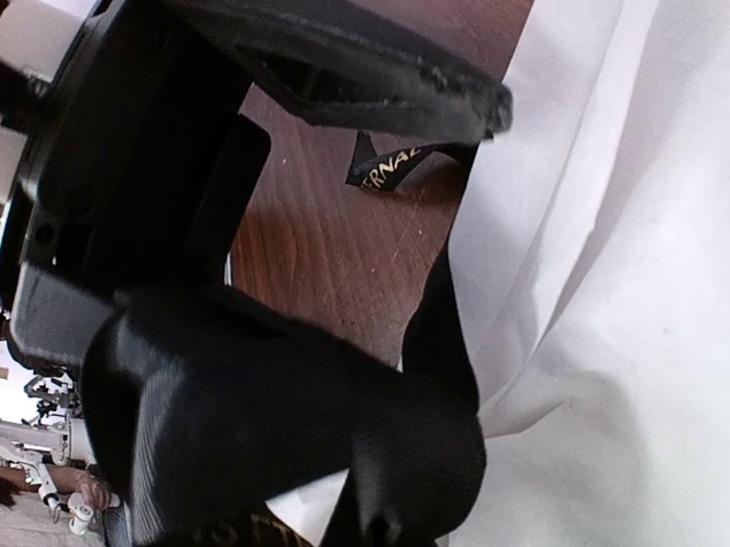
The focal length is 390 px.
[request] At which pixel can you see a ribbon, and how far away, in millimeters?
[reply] (343,433), 56 mm
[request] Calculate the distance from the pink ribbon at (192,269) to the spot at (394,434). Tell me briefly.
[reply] I don't see any pink ribbon in this image.
